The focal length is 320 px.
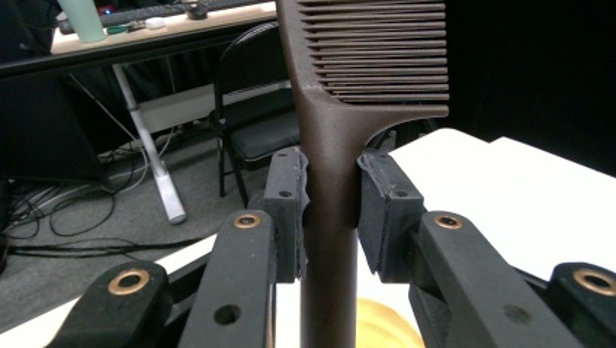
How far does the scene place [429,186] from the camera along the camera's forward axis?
407 millimetres

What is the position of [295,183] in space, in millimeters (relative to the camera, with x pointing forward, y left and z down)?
(85, 3, 3)

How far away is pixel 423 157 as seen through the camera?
494 millimetres

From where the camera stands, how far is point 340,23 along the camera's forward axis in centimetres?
10.1

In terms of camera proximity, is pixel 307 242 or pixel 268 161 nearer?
pixel 307 242

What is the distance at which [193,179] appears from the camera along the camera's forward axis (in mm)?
1601

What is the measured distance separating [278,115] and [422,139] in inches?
27.02

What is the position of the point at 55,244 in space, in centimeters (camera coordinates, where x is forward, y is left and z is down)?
(129.2, 104.2, 29.1)

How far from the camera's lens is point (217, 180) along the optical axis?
1582mm

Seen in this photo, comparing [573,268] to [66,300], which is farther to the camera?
[66,300]

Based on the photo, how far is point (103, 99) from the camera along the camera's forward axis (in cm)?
145.4

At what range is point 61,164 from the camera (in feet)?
4.416

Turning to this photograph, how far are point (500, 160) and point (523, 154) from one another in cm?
4.3

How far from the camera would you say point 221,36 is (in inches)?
34.22

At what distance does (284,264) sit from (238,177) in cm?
96.7

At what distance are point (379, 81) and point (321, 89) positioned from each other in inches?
0.74

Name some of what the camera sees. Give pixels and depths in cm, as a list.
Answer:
- white table (523, 196): 38.2 cm
- black folding chair (254, 109): 115.0 cm
- cream ridged holder (381, 326): 19.6 cm
- dark brown comb (342, 145): 9.9 cm

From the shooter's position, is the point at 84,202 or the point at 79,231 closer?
the point at 79,231
